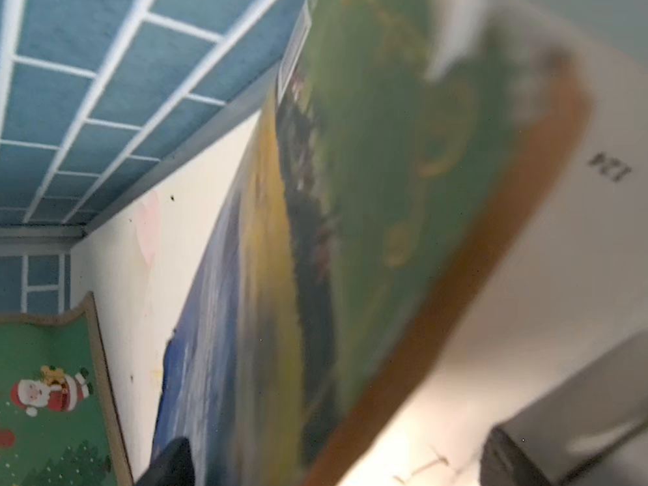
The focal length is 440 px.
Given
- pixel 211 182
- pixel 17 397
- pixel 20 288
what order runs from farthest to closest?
pixel 20 288 > pixel 17 397 > pixel 211 182

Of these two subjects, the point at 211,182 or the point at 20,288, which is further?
the point at 20,288

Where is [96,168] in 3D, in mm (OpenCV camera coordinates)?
(-189, -59, 360)

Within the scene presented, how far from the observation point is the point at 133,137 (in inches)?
11.92

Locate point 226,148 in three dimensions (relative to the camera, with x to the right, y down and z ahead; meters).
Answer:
(-0.048, -0.044, 0.214)

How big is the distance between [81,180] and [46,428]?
18.8 centimetres

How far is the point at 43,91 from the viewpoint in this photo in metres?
0.235

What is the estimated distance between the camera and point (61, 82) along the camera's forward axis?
226 millimetres

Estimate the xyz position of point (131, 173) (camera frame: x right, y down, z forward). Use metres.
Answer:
(-0.167, -0.057, 0.377)

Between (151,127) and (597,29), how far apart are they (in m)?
0.268

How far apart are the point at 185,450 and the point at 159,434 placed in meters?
0.087

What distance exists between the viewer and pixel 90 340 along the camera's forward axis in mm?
411

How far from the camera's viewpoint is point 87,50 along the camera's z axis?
19.8 centimetres

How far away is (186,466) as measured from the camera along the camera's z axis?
0.096 meters

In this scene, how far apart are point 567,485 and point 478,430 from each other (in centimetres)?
1.8

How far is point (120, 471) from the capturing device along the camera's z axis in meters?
0.343

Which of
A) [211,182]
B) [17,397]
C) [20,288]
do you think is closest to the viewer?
[211,182]

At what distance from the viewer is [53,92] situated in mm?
236

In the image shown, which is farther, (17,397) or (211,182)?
(17,397)

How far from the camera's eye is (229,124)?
244 mm

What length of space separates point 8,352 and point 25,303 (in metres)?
0.208

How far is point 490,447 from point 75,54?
22.3 centimetres
